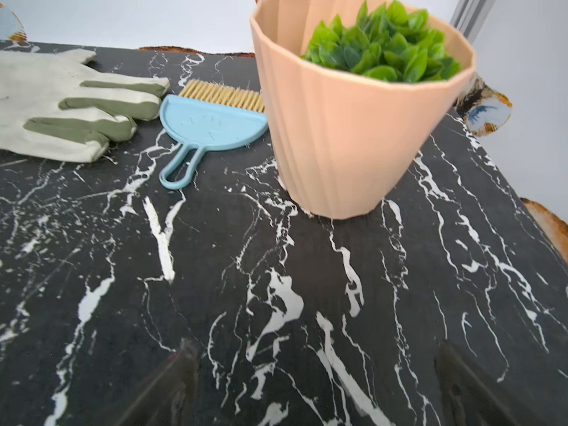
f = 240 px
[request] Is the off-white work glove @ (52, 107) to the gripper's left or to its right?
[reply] Looks like left.
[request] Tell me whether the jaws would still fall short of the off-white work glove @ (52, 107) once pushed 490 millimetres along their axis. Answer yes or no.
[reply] No
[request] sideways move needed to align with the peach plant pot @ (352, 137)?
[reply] That's 18 millimetres right.
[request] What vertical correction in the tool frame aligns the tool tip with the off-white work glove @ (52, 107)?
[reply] Approximately 73 millimetres up.
